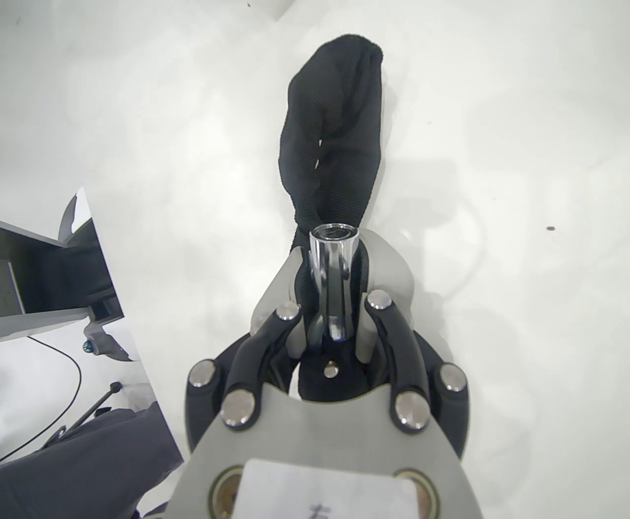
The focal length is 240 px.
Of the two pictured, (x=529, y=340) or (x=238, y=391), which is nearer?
(x=238, y=391)

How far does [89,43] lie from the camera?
0.652 feet

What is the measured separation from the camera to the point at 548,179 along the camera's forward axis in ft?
0.371

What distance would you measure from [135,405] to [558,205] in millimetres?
1919

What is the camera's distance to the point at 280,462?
48 mm

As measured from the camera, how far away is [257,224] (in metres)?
0.161

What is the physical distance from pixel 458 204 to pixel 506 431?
13.4cm

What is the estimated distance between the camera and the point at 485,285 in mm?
126

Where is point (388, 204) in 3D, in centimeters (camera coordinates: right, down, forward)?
(3.9, -2.5, 13.7)

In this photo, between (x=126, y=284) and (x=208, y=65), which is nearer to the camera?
(x=208, y=65)

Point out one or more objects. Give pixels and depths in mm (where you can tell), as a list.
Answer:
- chrome cylinder (330, 246): 102 mm
- black fabric-covered chain (334, 137)

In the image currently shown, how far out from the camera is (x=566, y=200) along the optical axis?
11.2 centimetres

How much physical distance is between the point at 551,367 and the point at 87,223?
98.5 cm

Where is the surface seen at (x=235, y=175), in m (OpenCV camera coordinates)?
(-0.060, -0.051, 0.163)

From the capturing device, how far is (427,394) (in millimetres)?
61

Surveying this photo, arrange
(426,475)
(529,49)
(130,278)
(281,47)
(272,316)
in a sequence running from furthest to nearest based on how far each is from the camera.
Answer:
1. (130,278)
2. (281,47)
3. (529,49)
4. (272,316)
5. (426,475)

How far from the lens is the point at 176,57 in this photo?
6.66 inches

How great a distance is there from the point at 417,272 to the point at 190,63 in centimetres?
21.9
